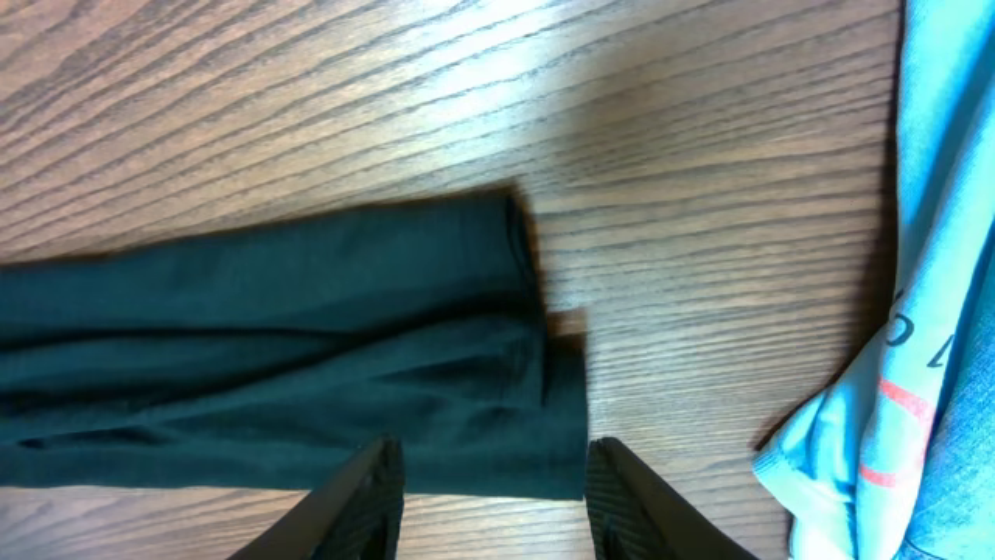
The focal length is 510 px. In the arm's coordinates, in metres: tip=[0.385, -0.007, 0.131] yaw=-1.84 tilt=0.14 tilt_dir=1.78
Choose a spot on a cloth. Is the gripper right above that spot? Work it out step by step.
Cloth: pixel (837, 465)
Spot straight below the gripper: (535, 207)
Gap right in the picture ≈ 0.145 m
Gap up in the picture ≈ -0.109 m
Picture right, in the arm's axes = (cos(yaw), sin(yaw)) = (cos(-1.84), sin(-1.84)) = (-0.266, -0.964)
Picture up, in the arm's axes = (-sin(yaw), cos(yaw)) = (0.964, -0.266)
Move = gap right × picture right + gap up × picture up = 0.145 × (-0.266, -0.964) + (-0.109) × (0.964, -0.266) = (-0.144, -0.111) m
New position = tip + move = (0.385, -0.007) + (-0.144, -0.111) = (0.241, -0.118) m
Length of the move = √((-0.144)² + (-0.111)²) = 0.182 m
Lined up (within 0.02 m)? 0.182 ≥ 0.02, so no
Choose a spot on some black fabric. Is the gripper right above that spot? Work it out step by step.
Black fabric: pixel (215, 357)
Spot straight below the gripper: (535, 207)
Gap right in the picture ≈ -0.171 m
Gap up in the picture ≈ -0.093 m
Picture right, in the arm's axes = (cos(yaw), sin(yaw)) = (cos(-1.84), sin(-1.84)) = (-0.266, -0.964)
Picture up, in the arm's axes = (-sin(yaw), cos(yaw)) = (0.964, -0.266)
Move = gap right × picture right + gap up × picture up = -0.171 × (-0.266, -0.964) + (-0.093) × (0.964, -0.266) = (-0.044, 0.190) m
New position = tip + move = (0.385, -0.007) + (-0.044, 0.190) = (0.341, 0.183) m
Length of the move = √((-0.044)² + 0.190²) = 0.195 m
Lined up (within 0.02 m)? 0.195 ≥ 0.02, so no
